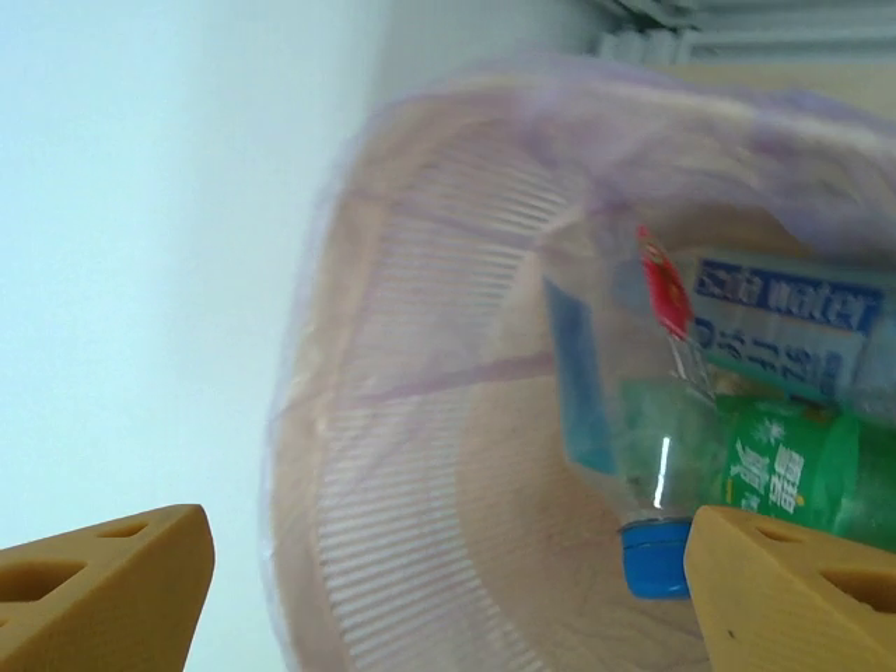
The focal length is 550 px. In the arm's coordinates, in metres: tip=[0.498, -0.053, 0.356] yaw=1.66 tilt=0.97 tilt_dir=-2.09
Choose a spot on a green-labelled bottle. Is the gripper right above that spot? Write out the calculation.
Green-labelled bottle: pixel (784, 464)
Where the gripper would land: (818, 429)
Error right in the image ≈ -0.009 m
Error up in the image ≈ -0.014 m
Image right, in the arm's axes = (cos(yaw), sin(yaw)) = (cos(1.66), sin(1.66)) = (-0.089, 0.996)
Image up, in the arm's axes = (-sin(yaw), cos(yaw)) = (-0.996, -0.089)
Move = error right × image right + error up × image up = -0.009 × (-0.089, 0.996) + (-0.014) × (-0.996, -0.089) = (0.015, -0.008) m
Goal = tip + move = (0.498, -0.053) + (0.015, -0.008) = (0.513, -0.061) m
Length of the move = √(0.015² + (-0.008)²) = 0.017 m
Lined up (within 0.02 m)? 0.017 < 0.02, so yes
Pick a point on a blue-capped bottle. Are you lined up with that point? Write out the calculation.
Blue-capped bottle: pixel (618, 406)
Where the gripper would land: (818, 429)
Error right in the image ≈ -0.067 m
Error up in the image ≈ 0.005 m
Image right, in the arm's axes = (cos(yaw), sin(yaw)) = (cos(1.66), sin(1.66)) = (-0.089, 0.996)
Image up, in the arm's axes = (-sin(yaw), cos(yaw)) = (-0.996, -0.089)
Move = error right × image right + error up × image up = -0.067 × (-0.089, 0.996) + 0.005 × (-0.996, -0.089) = (0.001, -0.067) m
Goal = tip + move = (0.498, -0.053) + (0.001, -0.067) = (0.499, -0.120) m
Length of the move = √(0.001² + (-0.067)²) = 0.067 m
Lined up (within 0.02 m)? 0.067 ≥ 0.02, so no
